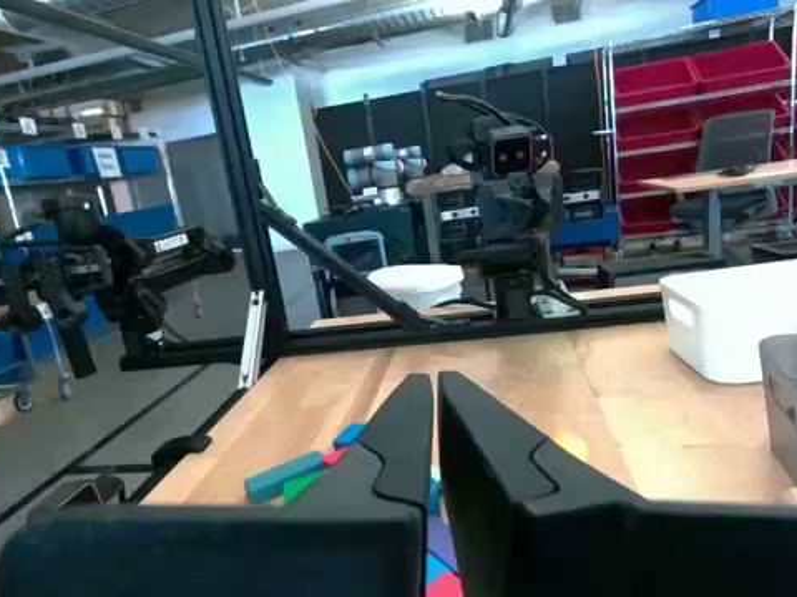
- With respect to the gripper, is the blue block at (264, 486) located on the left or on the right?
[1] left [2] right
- [1] left
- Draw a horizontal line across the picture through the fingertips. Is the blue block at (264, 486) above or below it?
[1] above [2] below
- [2] below
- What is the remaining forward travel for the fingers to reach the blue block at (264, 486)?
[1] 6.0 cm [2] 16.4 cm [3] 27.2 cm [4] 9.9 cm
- [3] 27.2 cm
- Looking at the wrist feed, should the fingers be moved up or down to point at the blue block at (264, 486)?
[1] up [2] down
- [2] down
